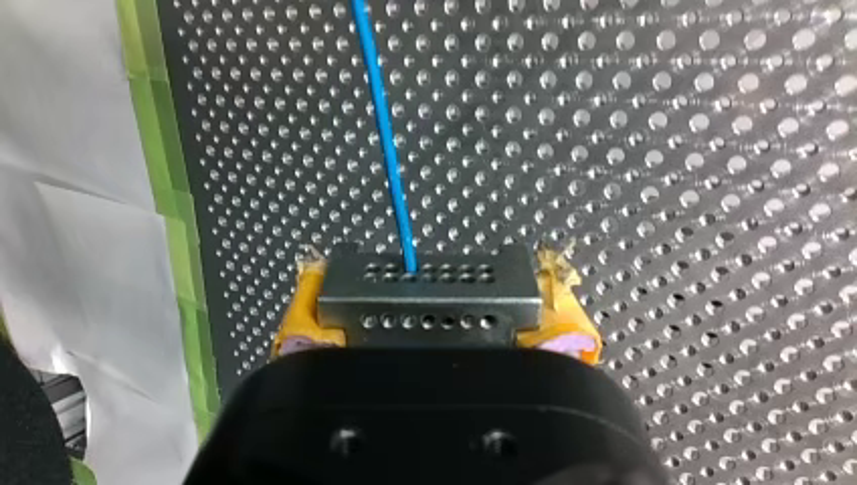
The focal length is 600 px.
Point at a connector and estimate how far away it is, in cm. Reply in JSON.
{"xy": [427, 314], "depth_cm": 11.8}
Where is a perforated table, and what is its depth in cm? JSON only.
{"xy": [657, 152], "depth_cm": 32.6}
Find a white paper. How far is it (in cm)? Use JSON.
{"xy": [71, 251], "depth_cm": 65.8}
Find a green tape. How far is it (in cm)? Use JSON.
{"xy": [166, 152], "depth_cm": 52.2}
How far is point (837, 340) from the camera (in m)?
0.313
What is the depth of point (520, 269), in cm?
12.5
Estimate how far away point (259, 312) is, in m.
0.534
